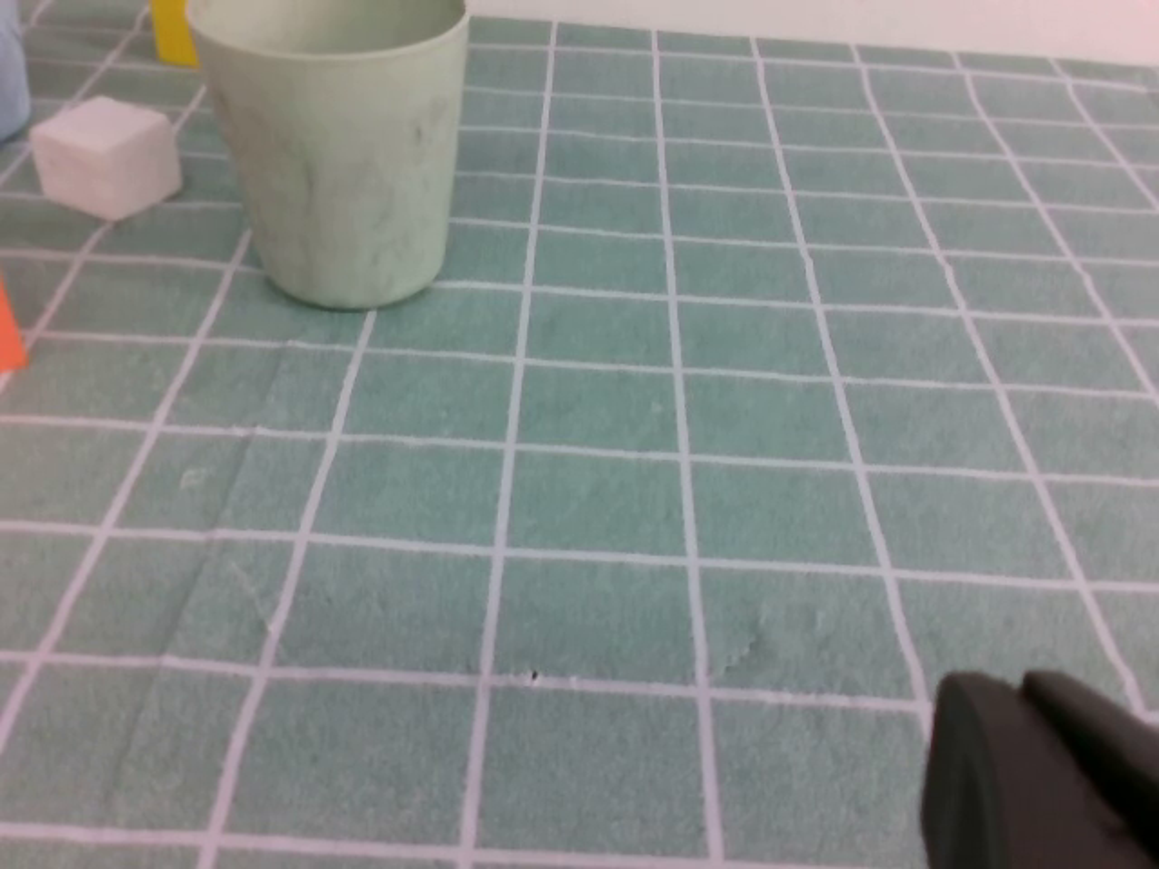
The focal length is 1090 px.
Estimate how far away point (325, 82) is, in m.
0.291
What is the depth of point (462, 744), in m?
0.235
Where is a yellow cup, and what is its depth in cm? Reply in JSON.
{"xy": [174, 40], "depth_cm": 49.2}
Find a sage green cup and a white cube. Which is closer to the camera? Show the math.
Sage green cup: at (335, 95), depth ≈ 29.5 cm
White cube: at (105, 152), depth ≈ 37.3 cm
Depths: 29.5 < 37.3
Answer: sage green cup
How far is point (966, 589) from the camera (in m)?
0.280
